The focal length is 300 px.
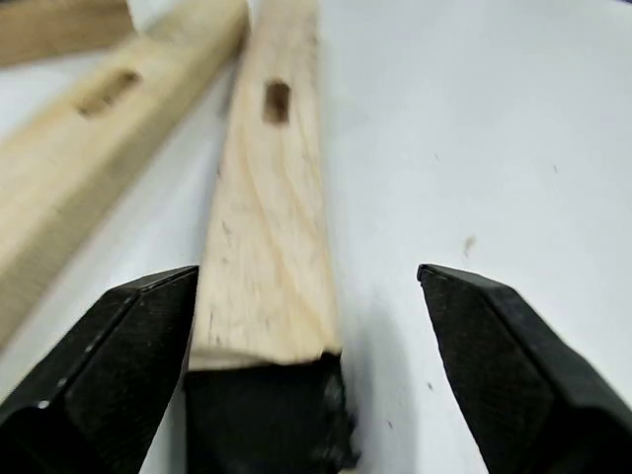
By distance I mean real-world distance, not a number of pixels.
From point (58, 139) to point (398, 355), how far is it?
5.49 inches

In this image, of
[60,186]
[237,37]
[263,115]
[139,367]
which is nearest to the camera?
[139,367]

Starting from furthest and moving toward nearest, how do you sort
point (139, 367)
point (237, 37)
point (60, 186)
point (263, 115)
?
point (237, 37)
point (263, 115)
point (60, 186)
point (139, 367)

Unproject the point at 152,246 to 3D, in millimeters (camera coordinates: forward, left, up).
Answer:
(106, 57, 3)

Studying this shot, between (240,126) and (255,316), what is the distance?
0.076 metres

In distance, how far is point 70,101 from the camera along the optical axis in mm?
116

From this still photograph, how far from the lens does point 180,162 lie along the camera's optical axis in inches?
5.02

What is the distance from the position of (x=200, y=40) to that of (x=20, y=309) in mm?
137

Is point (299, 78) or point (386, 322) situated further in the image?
point (299, 78)

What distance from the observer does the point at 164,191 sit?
119 mm

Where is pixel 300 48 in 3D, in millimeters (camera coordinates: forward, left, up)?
(146, 6, 101)

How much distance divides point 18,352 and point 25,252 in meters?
0.028

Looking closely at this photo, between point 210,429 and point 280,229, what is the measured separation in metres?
0.055

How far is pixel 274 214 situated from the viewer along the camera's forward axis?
0.096 m

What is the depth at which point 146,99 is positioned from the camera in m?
0.121

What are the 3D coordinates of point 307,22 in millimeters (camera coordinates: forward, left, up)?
(162, 3, 126)

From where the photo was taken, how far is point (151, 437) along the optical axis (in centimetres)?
7.1

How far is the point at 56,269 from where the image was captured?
97 mm

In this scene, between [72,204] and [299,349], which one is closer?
[299,349]

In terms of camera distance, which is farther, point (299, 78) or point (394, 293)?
point (299, 78)

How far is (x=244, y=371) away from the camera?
74 millimetres

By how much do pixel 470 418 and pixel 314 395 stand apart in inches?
1.44

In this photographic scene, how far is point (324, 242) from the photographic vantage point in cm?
9.3
